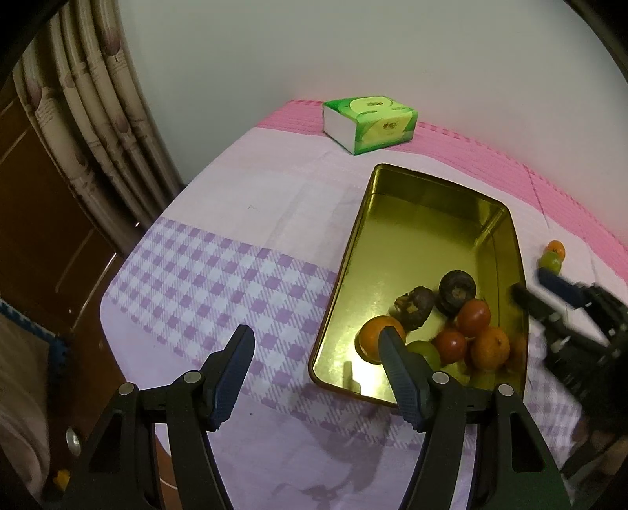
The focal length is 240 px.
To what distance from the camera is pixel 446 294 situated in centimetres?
19.2

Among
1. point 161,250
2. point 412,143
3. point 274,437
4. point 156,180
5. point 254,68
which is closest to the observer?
point 274,437

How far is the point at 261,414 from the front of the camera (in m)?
0.165

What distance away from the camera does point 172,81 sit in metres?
0.506

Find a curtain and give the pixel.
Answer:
(97,118)

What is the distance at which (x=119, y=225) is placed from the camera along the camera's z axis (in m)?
0.749

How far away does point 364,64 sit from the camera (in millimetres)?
352

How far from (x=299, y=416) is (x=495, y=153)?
0.551 m

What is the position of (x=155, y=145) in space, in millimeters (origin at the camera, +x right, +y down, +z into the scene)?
(-659, -497, 748)

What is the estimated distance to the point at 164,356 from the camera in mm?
189

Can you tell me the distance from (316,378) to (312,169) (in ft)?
0.889

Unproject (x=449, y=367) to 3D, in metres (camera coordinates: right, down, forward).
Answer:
(0.118, 0.090, 0.175)

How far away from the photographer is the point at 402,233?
0.829 ft

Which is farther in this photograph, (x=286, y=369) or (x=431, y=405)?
(x=286, y=369)

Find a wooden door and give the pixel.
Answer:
[39, 215]

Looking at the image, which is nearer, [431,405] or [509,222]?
[431,405]

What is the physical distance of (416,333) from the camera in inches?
7.68

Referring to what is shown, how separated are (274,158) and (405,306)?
0.927 feet

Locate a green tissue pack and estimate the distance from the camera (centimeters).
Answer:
(369,121), 29.1 centimeters

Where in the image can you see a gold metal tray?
[343,274]

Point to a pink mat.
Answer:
(556, 204)

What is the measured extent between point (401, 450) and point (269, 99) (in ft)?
2.295
